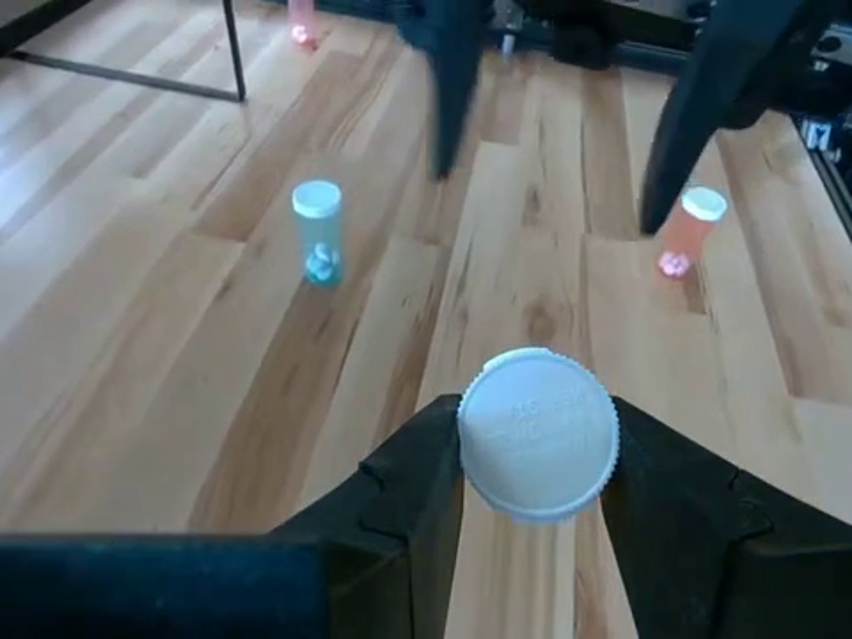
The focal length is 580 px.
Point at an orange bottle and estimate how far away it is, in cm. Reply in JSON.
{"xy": [702, 205], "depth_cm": 36.6}
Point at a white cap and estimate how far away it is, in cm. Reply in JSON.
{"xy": [540, 432], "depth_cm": 9.6}
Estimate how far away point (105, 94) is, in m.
0.467
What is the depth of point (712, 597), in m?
0.064
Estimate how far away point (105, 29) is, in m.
0.536
